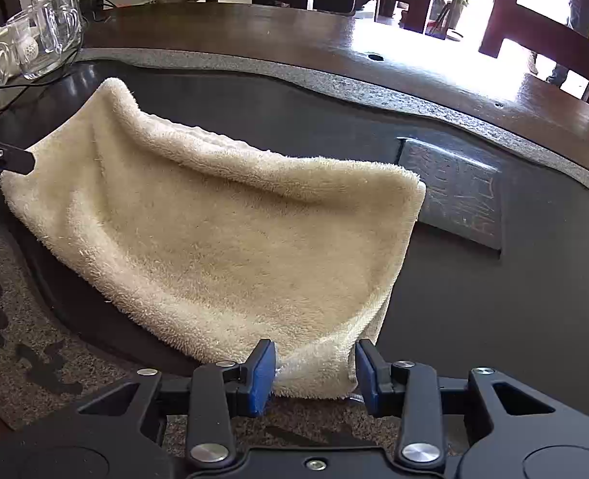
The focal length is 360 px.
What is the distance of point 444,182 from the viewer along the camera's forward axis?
0.861 feet

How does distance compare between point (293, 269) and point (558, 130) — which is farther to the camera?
point (558, 130)

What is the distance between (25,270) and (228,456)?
0.758 ft

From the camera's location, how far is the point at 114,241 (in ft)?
0.70

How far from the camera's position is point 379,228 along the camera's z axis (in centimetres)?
21.2

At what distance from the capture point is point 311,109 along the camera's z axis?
31.4 cm

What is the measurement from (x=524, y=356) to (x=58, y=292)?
293 mm

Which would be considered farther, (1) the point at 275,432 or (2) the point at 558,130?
(2) the point at 558,130

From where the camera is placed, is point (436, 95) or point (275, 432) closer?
point (275, 432)

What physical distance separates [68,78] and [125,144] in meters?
0.25

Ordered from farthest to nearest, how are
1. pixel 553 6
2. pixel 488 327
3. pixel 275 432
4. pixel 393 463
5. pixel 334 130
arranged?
1. pixel 553 6
2. pixel 334 130
3. pixel 488 327
4. pixel 275 432
5. pixel 393 463

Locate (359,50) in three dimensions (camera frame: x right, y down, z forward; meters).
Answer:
(0.077, -0.234, 0.398)

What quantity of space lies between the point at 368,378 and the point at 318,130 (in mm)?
241

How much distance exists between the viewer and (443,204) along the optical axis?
24.8 cm

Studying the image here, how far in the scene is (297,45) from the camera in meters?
0.40

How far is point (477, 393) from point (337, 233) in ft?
0.49

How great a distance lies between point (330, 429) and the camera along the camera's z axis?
15.3 cm

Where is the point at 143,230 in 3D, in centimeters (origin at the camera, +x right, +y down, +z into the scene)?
(-9.7, -0.7, 21.8)

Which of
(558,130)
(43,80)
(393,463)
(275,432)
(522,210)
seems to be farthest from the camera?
(43,80)

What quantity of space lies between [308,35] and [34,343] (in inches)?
17.77

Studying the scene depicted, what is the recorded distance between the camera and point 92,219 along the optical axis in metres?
0.22

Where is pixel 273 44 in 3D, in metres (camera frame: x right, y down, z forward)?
(-0.030, -0.243, 0.402)

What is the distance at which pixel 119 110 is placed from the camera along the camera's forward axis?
265mm
